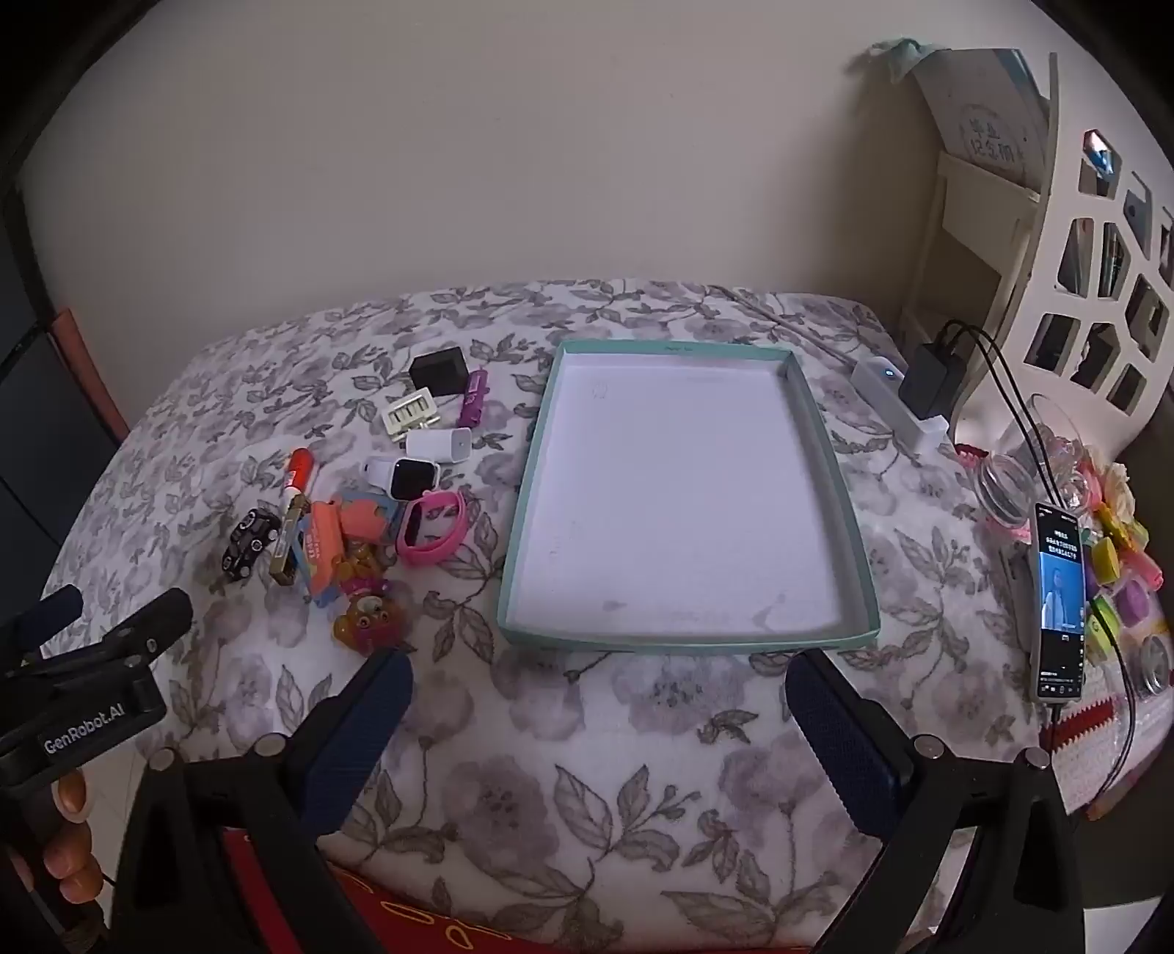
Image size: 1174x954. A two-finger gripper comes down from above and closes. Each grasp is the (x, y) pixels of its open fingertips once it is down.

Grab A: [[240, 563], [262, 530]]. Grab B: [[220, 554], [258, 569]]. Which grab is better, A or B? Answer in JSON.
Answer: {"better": "B", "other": "too_narrow"}

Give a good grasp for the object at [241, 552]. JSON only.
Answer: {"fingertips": [[225, 585], [278, 509]]}

